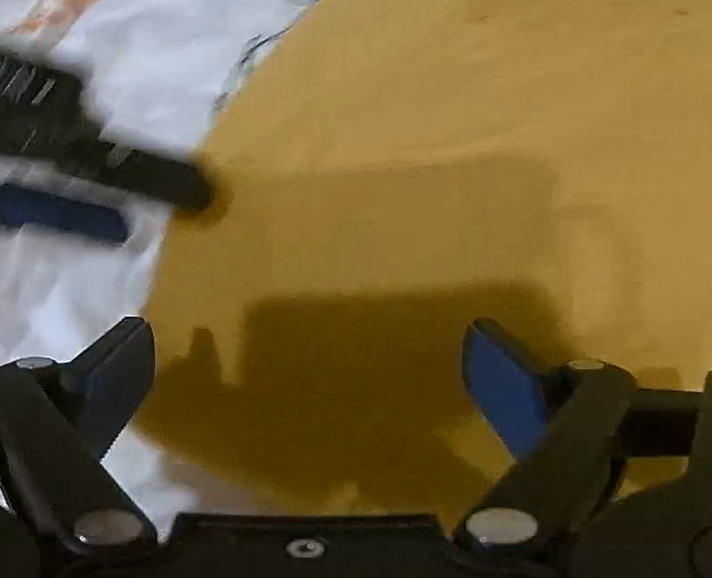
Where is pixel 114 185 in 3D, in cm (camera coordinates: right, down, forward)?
(-6.4, -2.6, 16.8)

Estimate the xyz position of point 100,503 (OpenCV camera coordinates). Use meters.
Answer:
(-0.025, 0.023, 0.063)

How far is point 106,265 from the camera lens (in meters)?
0.26

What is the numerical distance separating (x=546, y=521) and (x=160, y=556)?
3.7cm

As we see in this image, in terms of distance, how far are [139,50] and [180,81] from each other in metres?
0.06

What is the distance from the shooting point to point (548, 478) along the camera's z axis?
0.07m

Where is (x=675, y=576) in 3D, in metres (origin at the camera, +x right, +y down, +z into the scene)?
(0.029, 0.027, 0.052)

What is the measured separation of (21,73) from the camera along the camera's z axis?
0.12m

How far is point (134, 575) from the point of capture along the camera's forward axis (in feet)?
0.18

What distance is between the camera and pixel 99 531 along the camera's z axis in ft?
0.19

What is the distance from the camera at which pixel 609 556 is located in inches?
2.21

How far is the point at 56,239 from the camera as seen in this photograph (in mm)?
275

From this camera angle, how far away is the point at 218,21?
1.169ft

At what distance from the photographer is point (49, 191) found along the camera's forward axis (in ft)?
0.69
